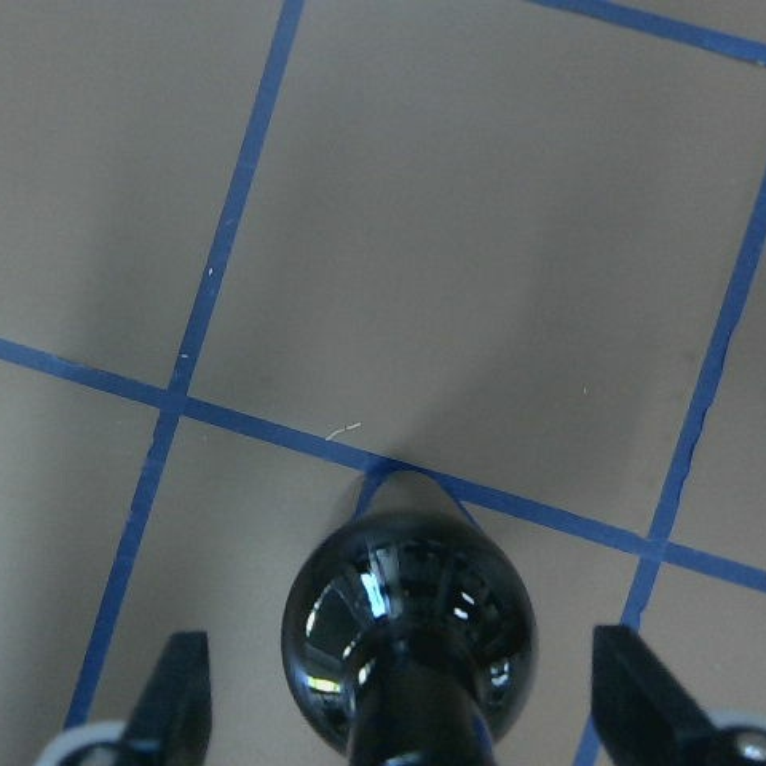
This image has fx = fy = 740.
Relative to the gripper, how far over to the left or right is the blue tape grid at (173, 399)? left: 0.096 m
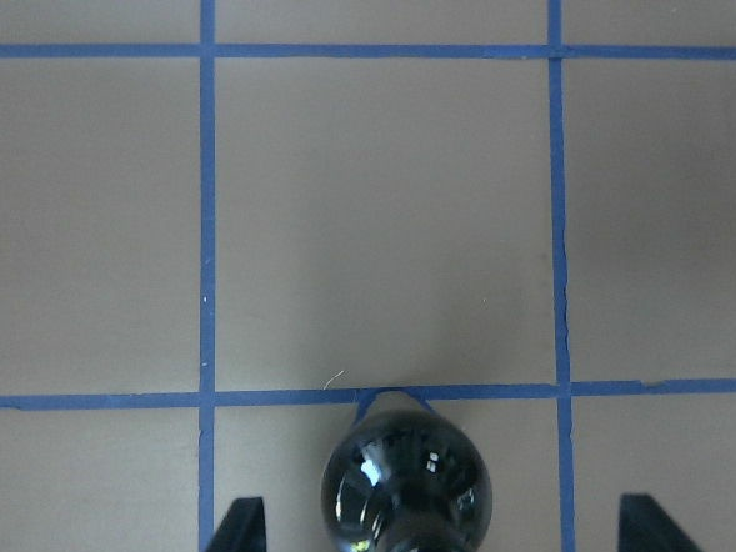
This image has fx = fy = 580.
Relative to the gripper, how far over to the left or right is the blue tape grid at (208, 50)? left: 0.142 m
